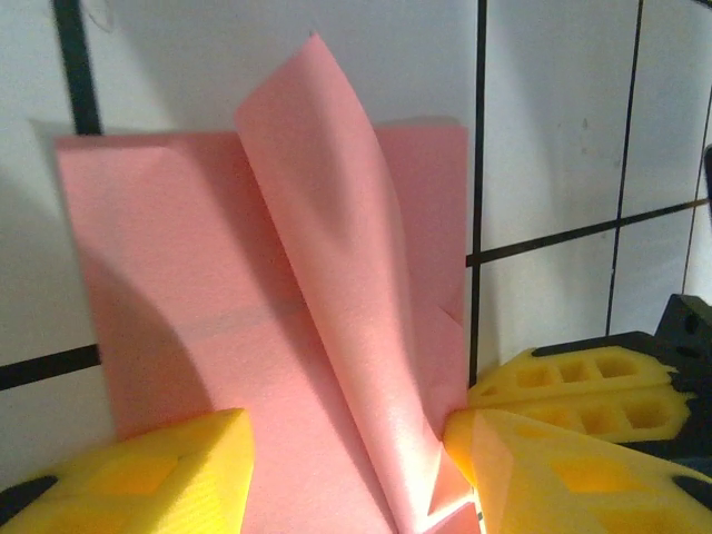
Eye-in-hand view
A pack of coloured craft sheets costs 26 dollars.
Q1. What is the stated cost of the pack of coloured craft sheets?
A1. The pack of coloured craft sheets costs 26 dollars.

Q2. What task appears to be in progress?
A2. Folding or rolling pink paper

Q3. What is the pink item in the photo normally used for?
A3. It is normally used for writing, drawing or crafts such as folding.

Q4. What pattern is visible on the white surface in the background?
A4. A grid of black lines

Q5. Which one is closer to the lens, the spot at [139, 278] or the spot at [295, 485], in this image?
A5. the spot at [139, 278]

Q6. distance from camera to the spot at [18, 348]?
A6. about 7.0 centimeters

